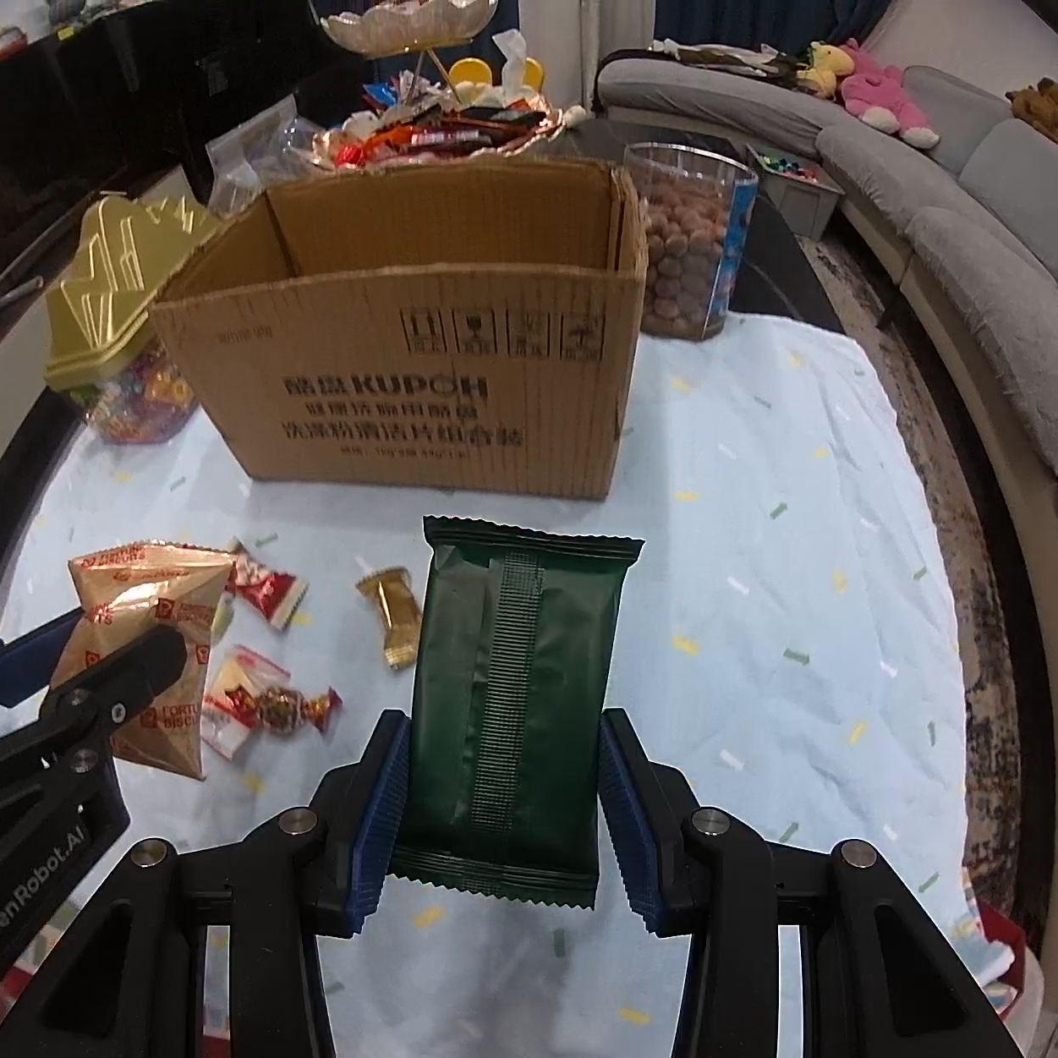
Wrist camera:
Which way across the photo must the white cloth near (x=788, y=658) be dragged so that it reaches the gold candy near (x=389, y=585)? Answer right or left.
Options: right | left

left

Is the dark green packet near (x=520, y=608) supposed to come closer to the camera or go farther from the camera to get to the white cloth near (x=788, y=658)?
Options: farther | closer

farther

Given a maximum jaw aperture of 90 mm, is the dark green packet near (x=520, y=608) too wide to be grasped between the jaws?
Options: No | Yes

No

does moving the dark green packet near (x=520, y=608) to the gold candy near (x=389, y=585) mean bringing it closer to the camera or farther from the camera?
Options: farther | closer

farther

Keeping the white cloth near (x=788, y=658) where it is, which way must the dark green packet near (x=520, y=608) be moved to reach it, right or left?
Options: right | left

right

